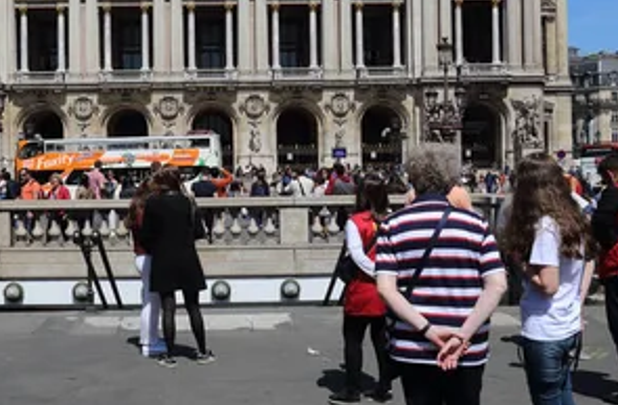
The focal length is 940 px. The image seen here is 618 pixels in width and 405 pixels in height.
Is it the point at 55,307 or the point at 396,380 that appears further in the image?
the point at 55,307

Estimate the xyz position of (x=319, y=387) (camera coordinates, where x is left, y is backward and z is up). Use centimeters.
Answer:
(-9, -891, -172)

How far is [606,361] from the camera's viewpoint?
10288mm

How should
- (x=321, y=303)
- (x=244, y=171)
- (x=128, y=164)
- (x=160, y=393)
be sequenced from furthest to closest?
(x=244, y=171) → (x=128, y=164) → (x=321, y=303) → (x=160, y=393)

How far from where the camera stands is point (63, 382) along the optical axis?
8969 mm

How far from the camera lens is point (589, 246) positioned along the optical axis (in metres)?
5.99

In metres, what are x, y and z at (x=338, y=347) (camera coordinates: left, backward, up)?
(-0.33, -10.88, -1.65)

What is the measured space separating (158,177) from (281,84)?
45.9 meters

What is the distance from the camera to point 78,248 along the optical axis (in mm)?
16293

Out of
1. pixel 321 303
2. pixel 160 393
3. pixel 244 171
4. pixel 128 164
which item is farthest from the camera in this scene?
pixel 244 171

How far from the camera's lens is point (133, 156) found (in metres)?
43.7

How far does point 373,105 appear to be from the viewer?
56631 mm

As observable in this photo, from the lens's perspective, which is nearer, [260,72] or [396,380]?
[396,380]

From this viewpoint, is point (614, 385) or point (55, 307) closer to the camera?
point (614, 385)

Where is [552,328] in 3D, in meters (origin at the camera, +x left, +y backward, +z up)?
(-1.45, -5.79, -0.75)

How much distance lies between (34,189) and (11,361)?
49.8 ft

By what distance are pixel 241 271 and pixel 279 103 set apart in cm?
4006

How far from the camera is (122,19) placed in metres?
58.6

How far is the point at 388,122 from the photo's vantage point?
5882 cm

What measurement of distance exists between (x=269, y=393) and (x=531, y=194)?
378 centimetres

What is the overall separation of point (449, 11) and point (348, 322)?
162 feet

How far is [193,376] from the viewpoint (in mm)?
9330

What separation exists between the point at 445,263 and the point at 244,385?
14.0ft
